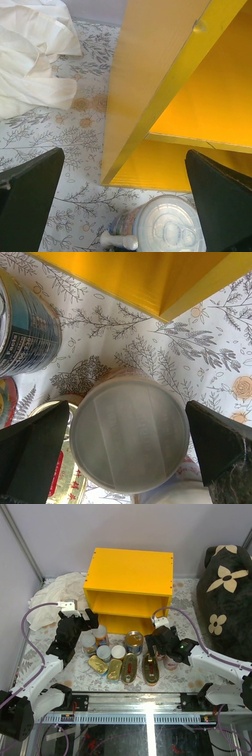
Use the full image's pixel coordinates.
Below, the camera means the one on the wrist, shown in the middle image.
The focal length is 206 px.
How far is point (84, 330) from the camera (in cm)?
21.9
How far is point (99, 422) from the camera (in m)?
0.108
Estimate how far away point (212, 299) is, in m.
0.224
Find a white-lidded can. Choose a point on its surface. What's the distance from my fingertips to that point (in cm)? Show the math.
Where the fingertips would meet: at (128, 406), depth ~ 14.9 cm
White-lidded can: at (130, 433), depth ~ 11.0 cm
Forward = object depth - fingertip depth = 11.0 - 14.9 = -3.9 cm
Right of the fingertips ~ 0.2 cm
Down from the fingertips ~ 1.0 cm
Total distance = sqrt(forward**2 + right**2 + down**2) = sqrt((-3.9)**2 + 0.2**2 + 1.0**2) = 4.0 cm
